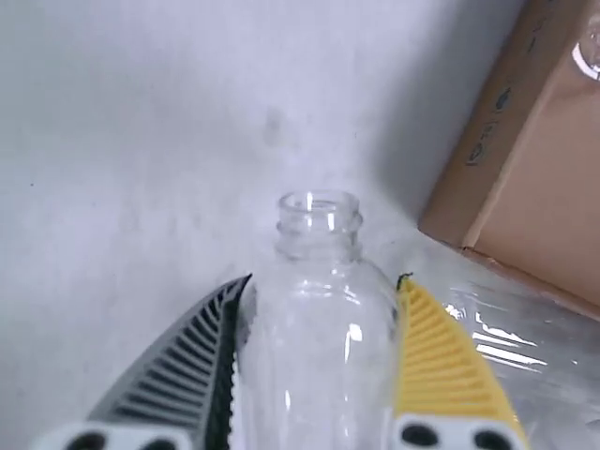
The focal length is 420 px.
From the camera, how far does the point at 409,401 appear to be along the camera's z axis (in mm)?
85

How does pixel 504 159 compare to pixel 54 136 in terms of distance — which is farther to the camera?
pixel 54 136

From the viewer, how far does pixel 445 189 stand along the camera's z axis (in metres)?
0.197

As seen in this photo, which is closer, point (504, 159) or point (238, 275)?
point (504, 159)

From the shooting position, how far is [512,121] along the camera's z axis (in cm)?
16.7

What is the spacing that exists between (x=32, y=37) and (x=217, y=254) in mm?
130

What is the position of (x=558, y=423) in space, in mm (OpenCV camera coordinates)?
(136, 104, 223)

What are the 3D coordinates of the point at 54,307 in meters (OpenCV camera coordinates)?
(-0.117, 0.039, 0.203)

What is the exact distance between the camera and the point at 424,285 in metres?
0.213

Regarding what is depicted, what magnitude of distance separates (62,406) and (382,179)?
19.1 centimetres

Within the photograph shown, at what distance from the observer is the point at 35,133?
7.72 inches

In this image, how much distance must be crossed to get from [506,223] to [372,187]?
68mm

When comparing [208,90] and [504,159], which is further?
[208,90]

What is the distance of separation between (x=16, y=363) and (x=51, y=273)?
4.7 centimetres

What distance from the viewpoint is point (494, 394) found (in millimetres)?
85

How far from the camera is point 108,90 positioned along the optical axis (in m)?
0.197

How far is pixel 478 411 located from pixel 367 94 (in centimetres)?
15.8

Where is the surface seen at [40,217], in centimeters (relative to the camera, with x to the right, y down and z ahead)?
(-12.2, -0.4, 19.9)

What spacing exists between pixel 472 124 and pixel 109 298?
193 millimetres

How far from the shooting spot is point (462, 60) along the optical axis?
0.206 metres

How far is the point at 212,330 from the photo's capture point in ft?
0.343
